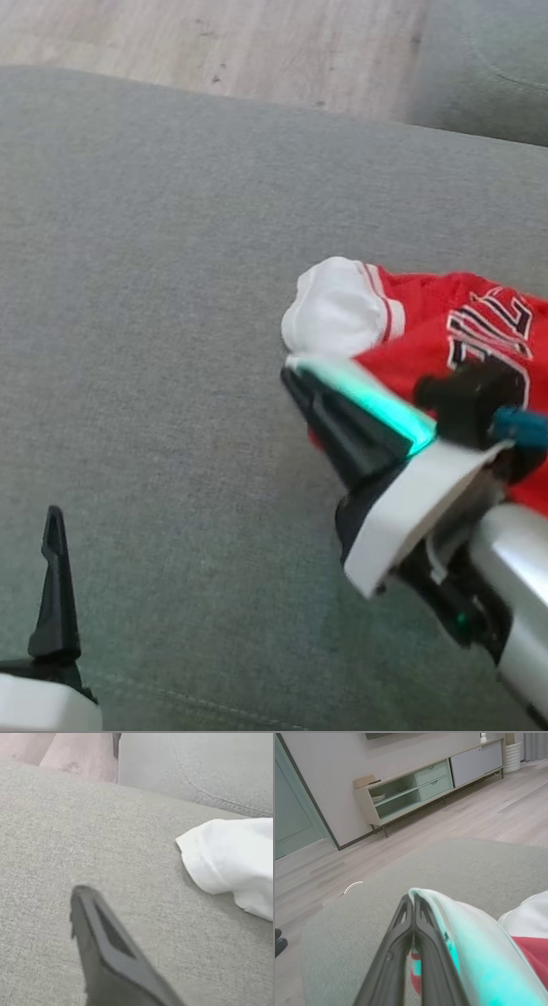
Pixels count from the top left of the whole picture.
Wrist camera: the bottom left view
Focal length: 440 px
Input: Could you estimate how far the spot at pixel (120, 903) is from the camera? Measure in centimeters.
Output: 28.2
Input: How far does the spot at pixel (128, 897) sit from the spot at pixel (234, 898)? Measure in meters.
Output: 0.076
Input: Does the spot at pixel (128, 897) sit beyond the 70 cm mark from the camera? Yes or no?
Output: No.
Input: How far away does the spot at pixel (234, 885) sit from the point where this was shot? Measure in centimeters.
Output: 31.1
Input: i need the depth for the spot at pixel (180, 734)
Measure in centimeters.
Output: 95.0
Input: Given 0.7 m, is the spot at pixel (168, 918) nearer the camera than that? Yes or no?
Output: Yes.
